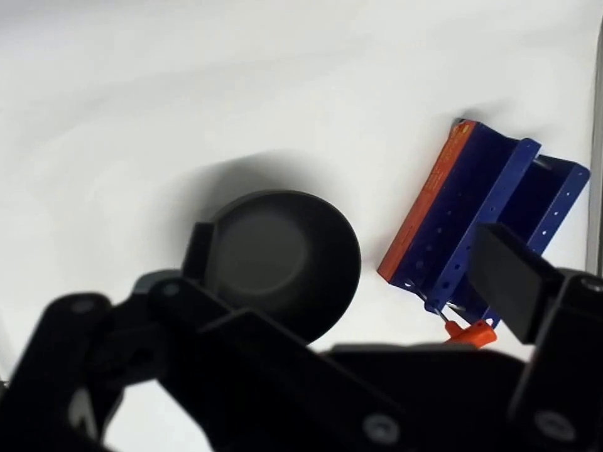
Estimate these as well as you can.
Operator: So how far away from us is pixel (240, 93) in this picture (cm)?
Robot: Depth: 46.4 cm.
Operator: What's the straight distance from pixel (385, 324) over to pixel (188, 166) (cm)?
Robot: That's roughly 30.0 cm.
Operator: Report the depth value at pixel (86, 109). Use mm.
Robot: I'd say 431 mm.
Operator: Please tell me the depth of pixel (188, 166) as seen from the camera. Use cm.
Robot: Around 46.8 cm.
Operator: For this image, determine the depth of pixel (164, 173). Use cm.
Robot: Roughly 46.3 cm from the viewpoint.
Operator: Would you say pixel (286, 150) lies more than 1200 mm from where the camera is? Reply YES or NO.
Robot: NO
